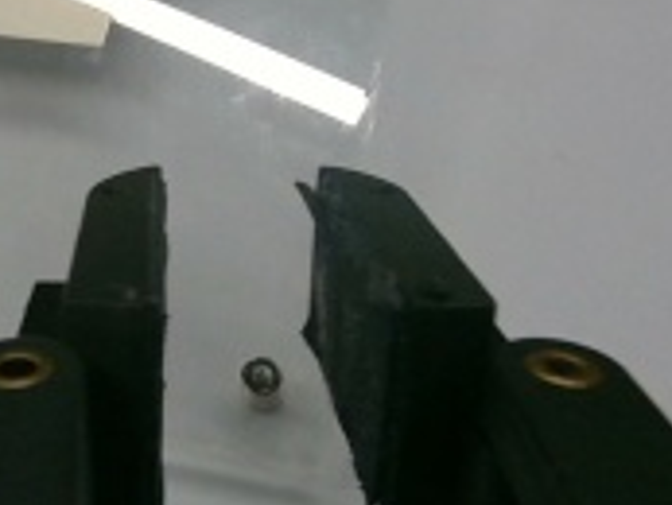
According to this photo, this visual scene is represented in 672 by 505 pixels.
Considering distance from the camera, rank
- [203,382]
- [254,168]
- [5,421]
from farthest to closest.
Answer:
[254,168] > [203,382] > [5,421]

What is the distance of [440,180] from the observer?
21.6 cm

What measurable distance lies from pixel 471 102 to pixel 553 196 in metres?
0.035

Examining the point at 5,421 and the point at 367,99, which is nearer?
the point at 5,421

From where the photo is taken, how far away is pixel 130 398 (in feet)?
0.248

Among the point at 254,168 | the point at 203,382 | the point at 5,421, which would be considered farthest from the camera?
the point at 254,168

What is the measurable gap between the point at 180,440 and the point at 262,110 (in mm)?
95

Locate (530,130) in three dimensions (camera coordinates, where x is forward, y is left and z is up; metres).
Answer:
(0.228, -0.048, 0.032)

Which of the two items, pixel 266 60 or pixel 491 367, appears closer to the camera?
pixel 491 367

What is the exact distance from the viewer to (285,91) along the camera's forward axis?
230 millimetres

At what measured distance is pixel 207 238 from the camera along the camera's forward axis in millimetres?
199

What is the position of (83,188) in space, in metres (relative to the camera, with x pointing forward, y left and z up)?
(0.205, 0.063, 0.016)

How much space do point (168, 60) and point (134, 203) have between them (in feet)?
0.495

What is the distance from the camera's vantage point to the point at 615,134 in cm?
23.0

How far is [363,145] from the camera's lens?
221mm

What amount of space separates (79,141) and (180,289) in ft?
0.179

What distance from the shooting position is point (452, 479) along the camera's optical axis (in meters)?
0.080

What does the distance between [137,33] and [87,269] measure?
0.583 feet

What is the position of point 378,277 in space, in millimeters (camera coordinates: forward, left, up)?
(79, -3, -2)

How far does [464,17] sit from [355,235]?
0.184 metres

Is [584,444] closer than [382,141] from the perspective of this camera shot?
Yes

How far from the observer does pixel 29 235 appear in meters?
0.195

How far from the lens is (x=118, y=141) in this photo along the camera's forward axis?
0.704ft
